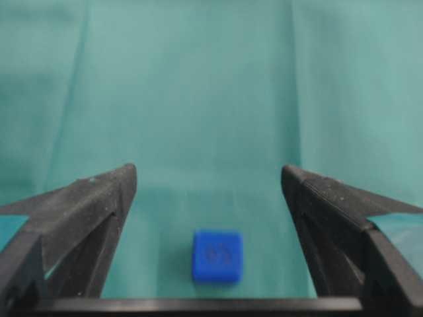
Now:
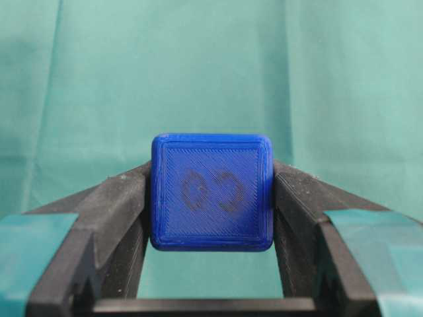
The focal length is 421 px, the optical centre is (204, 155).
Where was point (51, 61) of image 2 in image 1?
[67, 94]
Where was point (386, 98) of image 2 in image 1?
[394, 137]
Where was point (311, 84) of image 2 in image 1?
[320, 123]
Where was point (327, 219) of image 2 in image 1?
on the gripper
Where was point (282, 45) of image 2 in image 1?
[291, 86]
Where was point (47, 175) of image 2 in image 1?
hidden
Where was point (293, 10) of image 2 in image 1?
[301, 55]
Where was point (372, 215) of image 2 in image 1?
on the gripper
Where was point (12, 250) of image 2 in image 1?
moved
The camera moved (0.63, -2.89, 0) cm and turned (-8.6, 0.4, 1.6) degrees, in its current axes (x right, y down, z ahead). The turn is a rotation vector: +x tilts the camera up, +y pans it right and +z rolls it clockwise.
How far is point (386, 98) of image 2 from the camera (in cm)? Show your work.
Match in image 1: (394, 137)
Lens distortion: small
Without the rotation = (394, 137) rotated by (8.6, -0.4, -1.6) degrees = (393, 68)
Parallax in y = 68 - 98 = -30 px
Pixels from centre = 68 - 155 = -87 px
Depth = (focal length * move down - pixels from centre * move ahead) / parallax = (421 * (-2.89) - (-87) * 0) / (-30) = (-1216.69 - 0) / (-30) = -1216.69 / (-30) = 40.6 cm
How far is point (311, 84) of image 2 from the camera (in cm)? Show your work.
Match in image 1: (320, 123)
Lens distortion: small
Without the rotation = (320, 123) rotated by (8.6, -0.4, -1.6) degrees = (318, 55)
Parallax in y = 55 - 84 = -29 px
Pixels from centre = 55 - 155 = -100 px
Depth = (focal length * move down - pixels from centre * move ahead) / parallax = (421 * (-2.89) - (-100) * 0) / (-29) = (-1216.69 - 0) / (-29) = -1216.69 / (-29) = 42.0 cm
